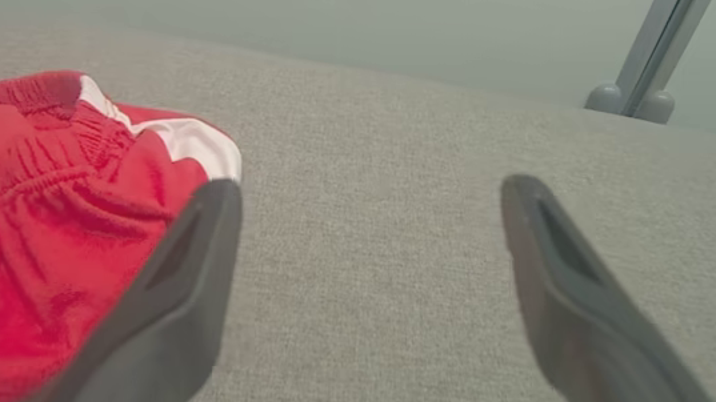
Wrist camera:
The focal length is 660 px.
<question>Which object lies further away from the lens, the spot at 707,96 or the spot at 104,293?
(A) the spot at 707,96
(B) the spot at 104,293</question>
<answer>A</answer>
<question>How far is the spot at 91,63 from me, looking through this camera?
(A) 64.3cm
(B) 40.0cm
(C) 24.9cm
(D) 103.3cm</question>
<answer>B</answer>
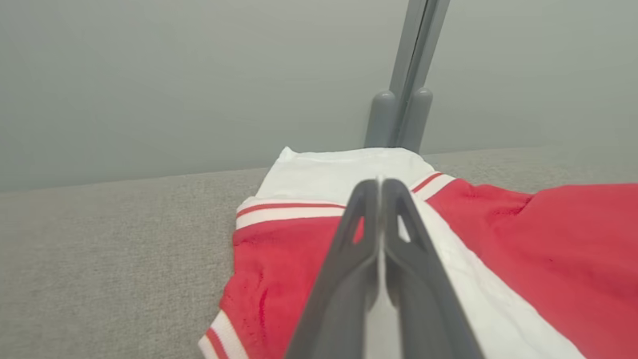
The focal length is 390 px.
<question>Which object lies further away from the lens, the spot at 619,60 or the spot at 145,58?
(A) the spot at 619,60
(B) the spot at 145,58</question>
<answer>A</answer>
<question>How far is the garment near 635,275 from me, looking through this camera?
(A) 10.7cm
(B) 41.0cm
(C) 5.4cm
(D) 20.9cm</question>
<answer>D</answer>
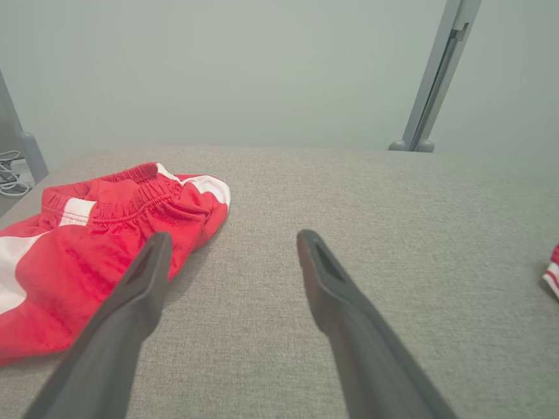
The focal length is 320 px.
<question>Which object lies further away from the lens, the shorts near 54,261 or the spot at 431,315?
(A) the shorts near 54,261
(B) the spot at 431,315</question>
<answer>B</answer>
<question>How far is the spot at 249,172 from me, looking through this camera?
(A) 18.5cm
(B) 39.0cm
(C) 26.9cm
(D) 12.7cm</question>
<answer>B</answer>
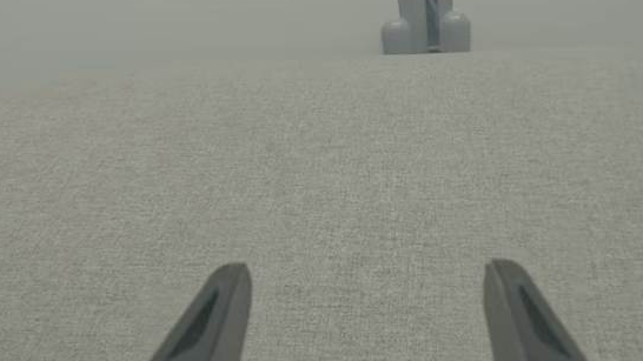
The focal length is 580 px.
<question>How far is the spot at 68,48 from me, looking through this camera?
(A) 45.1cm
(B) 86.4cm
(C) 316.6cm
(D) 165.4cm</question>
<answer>B</answer>
